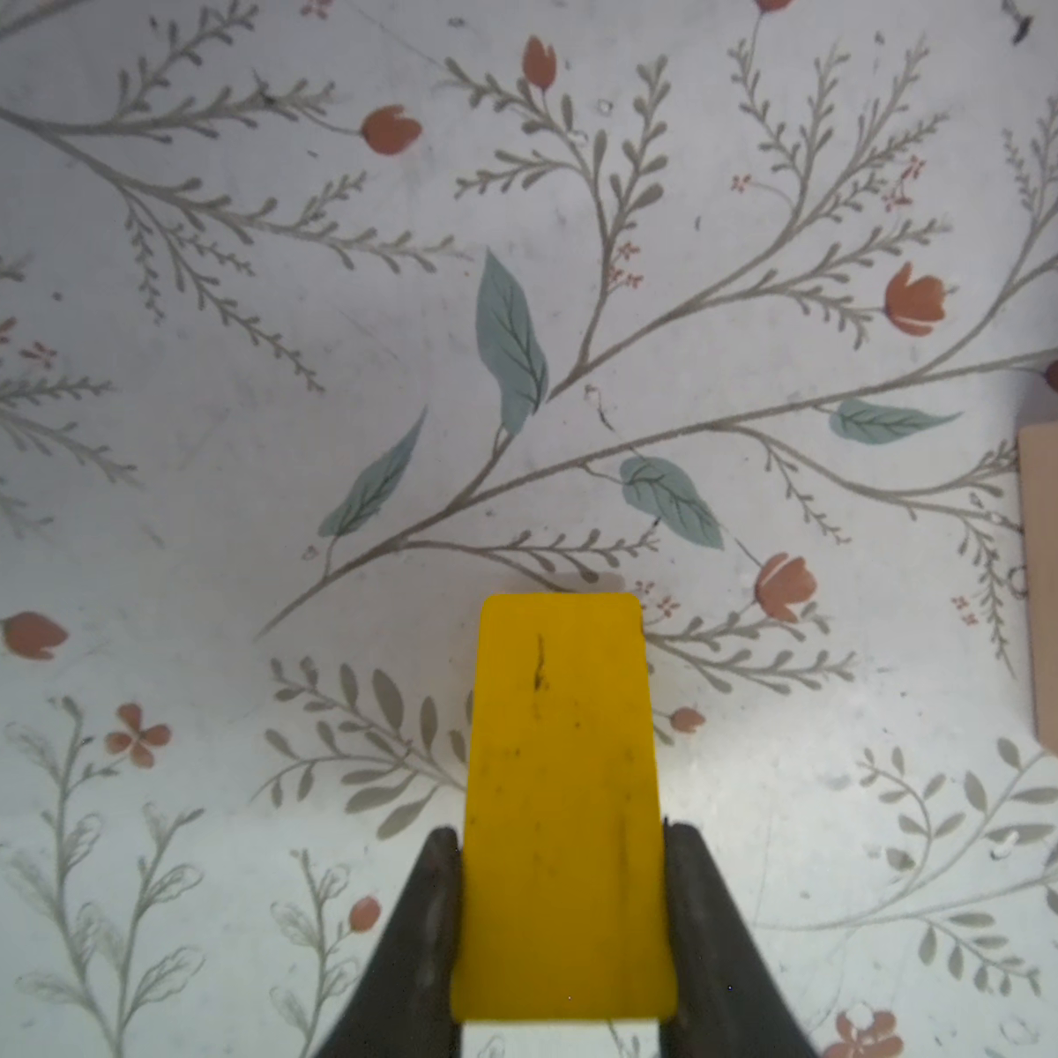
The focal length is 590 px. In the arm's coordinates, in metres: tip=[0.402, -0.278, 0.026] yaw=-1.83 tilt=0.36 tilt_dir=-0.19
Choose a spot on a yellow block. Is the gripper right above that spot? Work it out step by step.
Yellow block: at (563, 807)
Going straight down, the gripper lands at: (564, 866)
Error right in the picture: about 0.000 m
Error up in the picture: about 0.011 m
Picture right, in the arm's axes = (cos(yaw), sin(yaw)) = (cos(-1.83), sin(-1.83)) = (-0.256, -0.967)
Picture up, in the arm's axes = (-sin(yaw), cos(yaw)) = (0.967, -0.256)
Move = error right * picture right + error up * picture up = 0.000 * (-0.256, -0.967) + 0.011 * (0.967, -0.256) = (0.011, -0.003) m
Goal = tip + move = (0.402, -0.278) + (0.011, -0.003) = (0.413, -0.281) m
Length of the move = sqrt(0.011^2 + (-0.003)^2) = 0.011 m
Lined up (within 0.02 m)? 0.011 < 0.02, so yes
